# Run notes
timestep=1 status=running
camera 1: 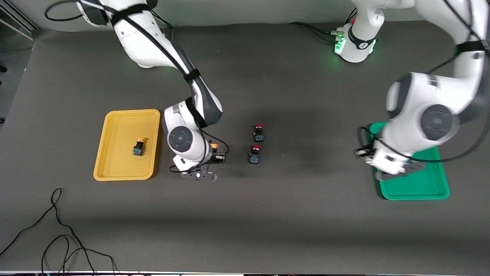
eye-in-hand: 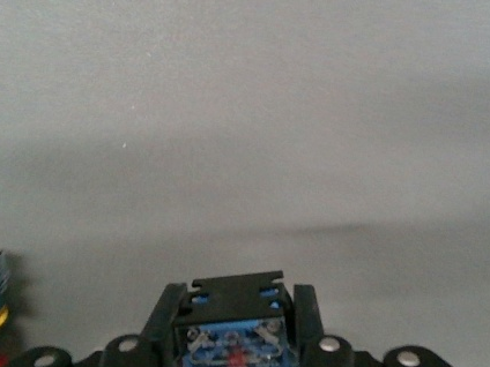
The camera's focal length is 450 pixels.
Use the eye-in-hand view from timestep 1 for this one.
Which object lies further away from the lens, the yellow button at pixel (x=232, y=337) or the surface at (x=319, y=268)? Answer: Of the yellow button at pixel (x=232, y=337) and the surface at (x=319, y=268), the one farther from the camera is the surface at (x=319, y=268).
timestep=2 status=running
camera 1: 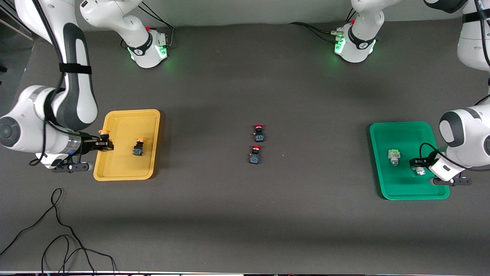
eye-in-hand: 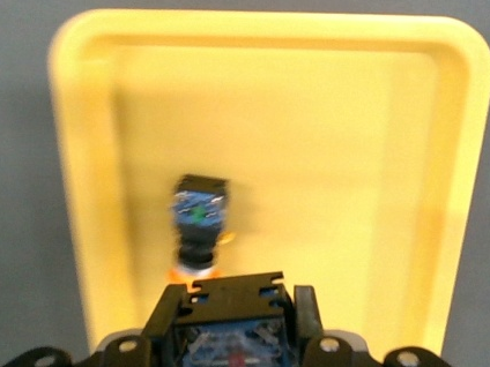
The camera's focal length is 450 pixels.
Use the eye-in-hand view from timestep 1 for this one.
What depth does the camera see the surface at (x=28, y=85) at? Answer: The distance from the camera to the surface at (x=28, y=85) comes out to 22.9 centimetres.
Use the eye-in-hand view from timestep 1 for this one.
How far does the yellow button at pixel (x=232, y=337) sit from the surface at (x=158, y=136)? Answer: The direct distance between the surface at (x=158, y=136) and the yellow button at pixel (x=232, y=337) works out to 12.6 centimetres.
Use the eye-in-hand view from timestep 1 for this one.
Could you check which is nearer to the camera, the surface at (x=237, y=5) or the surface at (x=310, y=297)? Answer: The nearer to the camera, of the surface at (x=237, y=5) and the surface at (x=310, y=297), is the surface at (x=310, y=297).
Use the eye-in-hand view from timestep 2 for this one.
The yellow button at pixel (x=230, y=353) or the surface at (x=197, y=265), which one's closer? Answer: Comparing the surface at (x=197, y=265) with the yellow button at pixel (x=230, y=353), the nearer to the camera is the yellow button at pixel (x=230, y=353).
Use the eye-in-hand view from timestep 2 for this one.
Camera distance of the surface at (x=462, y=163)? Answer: In camera coordinates, the surface at (x=462, y=163) has a depth of 27.9 centimetres.
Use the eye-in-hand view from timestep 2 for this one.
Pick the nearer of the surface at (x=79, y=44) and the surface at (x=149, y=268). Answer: Measured from the camera, the closer of the surface at (x=79, y=44) and the surface at (x=149, y=268) is the surface at (x=79, y=44).
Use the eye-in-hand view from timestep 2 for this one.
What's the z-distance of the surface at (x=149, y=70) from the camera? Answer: The photo places the surface at (x=149, y=70) at a depth of 29.7 centimetres.
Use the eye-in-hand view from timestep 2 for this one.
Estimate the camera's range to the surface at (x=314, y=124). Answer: The z-distance from the camera to the surface at (x=314, y=124) is 30.4 centimetres.
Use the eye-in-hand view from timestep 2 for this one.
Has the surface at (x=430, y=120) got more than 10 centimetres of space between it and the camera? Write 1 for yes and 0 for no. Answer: 1
